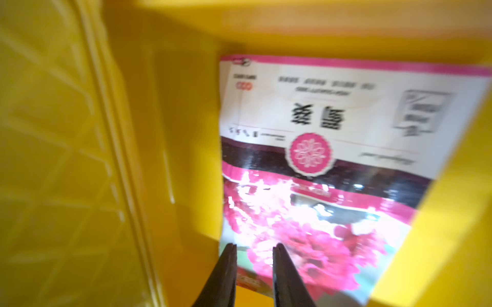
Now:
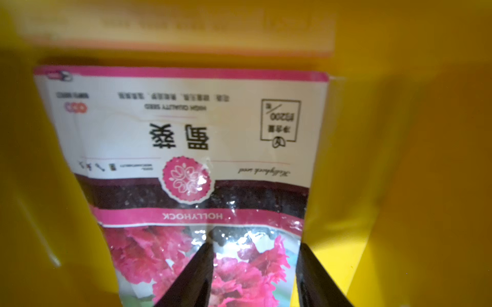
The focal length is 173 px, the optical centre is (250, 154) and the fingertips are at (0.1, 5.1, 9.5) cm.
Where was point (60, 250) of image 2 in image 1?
[177, 192]
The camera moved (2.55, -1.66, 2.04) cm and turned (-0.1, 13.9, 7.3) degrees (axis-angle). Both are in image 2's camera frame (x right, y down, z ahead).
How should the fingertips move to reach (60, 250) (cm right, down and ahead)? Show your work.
Match in image 1: (177, 192)
Lens distortion: small
Without the rotation = (177, 192) rotated by (0.1, -13.9, -7.3) degrees = (128, 210)
Shift in x = 128 - 60 = 68 px
Pixels from centre = 128 - 250 = -122 px
Depth = (focal length · move right - pixels from centre · move ahead) / shift = (173 · 2.55 - (-122) · 2.04) / 68 = (441.15 - (-248.88)) / 68 = 690.03 / 68 = 10.1 cm
Right of the camera ≈ -11.2 cm
Down from the camera ≈ 5.3 cm
Offset = (right, down, depth) - fingertips = (-11.2, 5.3, 10.1) - (0.1, 5.1, 9.5) = (-11.3, 0.2, 0.6) cm
Between the fingers? no
